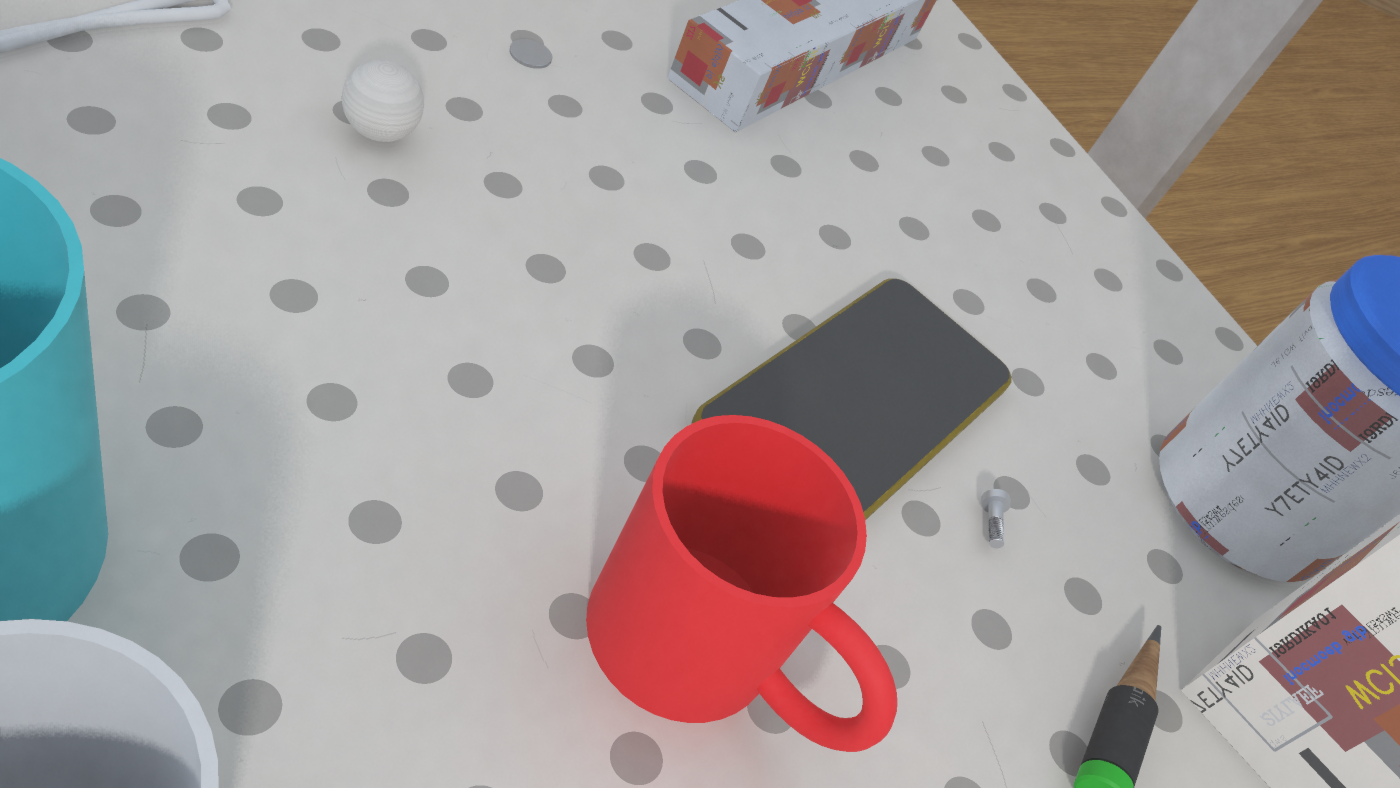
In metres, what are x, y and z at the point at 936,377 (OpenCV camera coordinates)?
(0.103, -0.007, 0.501)

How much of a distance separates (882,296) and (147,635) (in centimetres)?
33.1

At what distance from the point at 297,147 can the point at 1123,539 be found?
38.2cm

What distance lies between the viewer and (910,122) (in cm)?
64.6

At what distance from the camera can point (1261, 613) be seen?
1.592 ft

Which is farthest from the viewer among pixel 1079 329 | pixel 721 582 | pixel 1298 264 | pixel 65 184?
pixel 1298 264

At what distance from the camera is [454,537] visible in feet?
1.25

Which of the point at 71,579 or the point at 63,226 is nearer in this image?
the point at 63,226

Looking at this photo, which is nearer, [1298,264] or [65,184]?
[65,184]

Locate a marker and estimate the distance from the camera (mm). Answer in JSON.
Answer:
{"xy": [1124, 724], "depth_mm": 402}

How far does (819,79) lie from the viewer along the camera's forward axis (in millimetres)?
625

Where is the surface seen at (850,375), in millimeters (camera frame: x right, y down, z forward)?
(63, -8, 484)

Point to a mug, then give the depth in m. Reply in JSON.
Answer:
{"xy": [754, 542], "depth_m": 0.392}

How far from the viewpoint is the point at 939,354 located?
51.2cm

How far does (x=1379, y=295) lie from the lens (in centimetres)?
43.4

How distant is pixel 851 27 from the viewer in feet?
2.02

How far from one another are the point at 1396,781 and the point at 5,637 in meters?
0.41

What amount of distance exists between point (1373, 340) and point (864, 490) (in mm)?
193

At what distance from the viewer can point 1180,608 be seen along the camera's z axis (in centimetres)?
47.2
